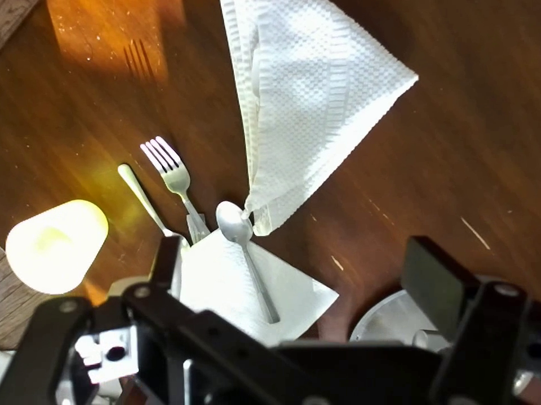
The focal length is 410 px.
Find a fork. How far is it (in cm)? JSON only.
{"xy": [164, 158], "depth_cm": 41.7}
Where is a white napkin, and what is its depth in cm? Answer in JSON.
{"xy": [322, 80], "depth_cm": 34.6}
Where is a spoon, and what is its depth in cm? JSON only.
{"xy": [234, 224], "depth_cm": 42.9}
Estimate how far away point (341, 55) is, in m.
0.34
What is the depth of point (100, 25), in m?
0.38
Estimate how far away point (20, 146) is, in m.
0.44
